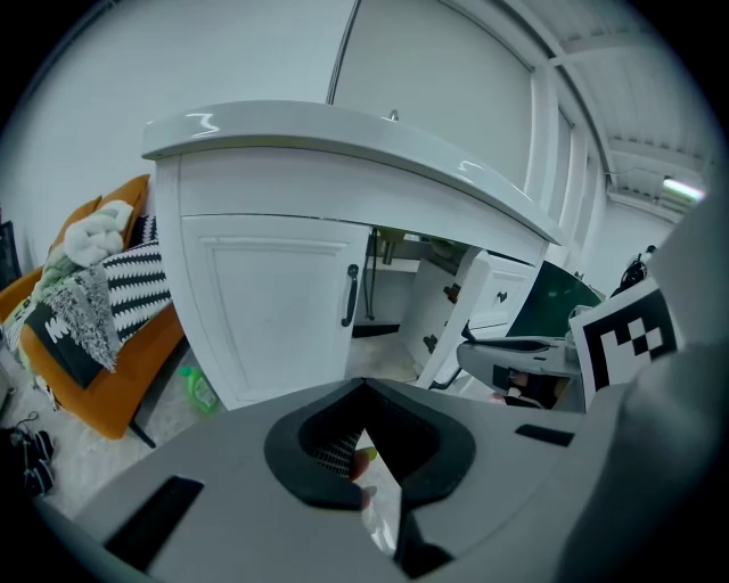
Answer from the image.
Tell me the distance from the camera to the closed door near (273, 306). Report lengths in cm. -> 27.7 cm.
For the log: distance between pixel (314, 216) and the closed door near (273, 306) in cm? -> 16.5 cm.
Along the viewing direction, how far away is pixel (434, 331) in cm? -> 50.3 cm.
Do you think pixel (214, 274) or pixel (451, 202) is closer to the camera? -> Pixel (214, 274).
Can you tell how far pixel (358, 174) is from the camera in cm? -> 21.5 cm.
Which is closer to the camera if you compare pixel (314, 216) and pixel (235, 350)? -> Pixel (314, 216).
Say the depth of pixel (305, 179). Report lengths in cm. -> 20.1 cm.
